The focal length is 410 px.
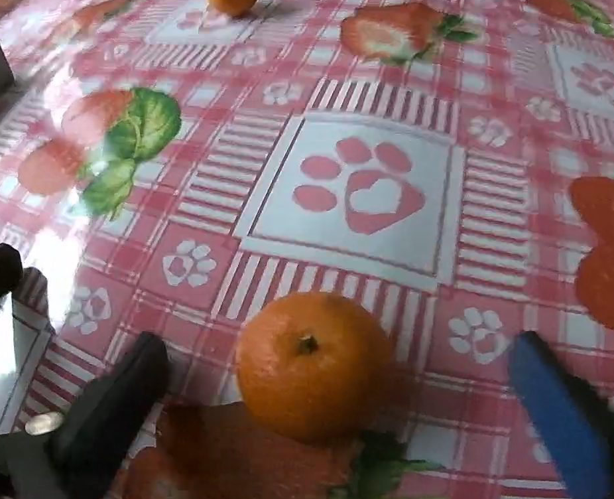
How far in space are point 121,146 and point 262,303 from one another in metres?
0.107

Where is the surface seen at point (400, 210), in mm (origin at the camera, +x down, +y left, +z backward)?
(-14, -33, -142)

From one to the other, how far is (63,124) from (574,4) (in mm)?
391

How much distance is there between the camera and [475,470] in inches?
3.75

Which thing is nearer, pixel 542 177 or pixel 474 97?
pixel 542 177

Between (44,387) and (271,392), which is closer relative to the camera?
(271,392)

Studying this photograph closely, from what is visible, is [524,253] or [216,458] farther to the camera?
[524,253]

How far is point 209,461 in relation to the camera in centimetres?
10.2

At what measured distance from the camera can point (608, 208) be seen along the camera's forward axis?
0.449 ft

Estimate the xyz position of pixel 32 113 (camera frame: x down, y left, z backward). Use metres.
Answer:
(-0.078, 0.169, -0.197)

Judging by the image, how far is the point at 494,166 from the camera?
152 mm

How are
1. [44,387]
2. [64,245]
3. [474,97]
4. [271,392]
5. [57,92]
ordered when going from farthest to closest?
[57,92]
[474,97]
[64,245]
[44,387]
[271,392]

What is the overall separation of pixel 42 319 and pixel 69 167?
0.077 meters

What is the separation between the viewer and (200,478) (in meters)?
0.099

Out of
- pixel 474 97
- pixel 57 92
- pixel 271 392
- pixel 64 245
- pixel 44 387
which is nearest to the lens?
pixel 271 392

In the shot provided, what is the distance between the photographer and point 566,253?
0.128 metres

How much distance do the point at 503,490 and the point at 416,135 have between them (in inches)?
5.41

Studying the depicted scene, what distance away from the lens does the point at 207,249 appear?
5.49 inches

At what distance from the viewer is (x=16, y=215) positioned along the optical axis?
156 mm

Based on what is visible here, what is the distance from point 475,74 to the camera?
0.186 meters

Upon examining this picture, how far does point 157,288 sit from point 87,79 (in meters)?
0.162

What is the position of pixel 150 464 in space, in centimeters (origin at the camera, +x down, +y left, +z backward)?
(6.3, 4.6, -10.1)

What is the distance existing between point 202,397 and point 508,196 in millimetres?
130
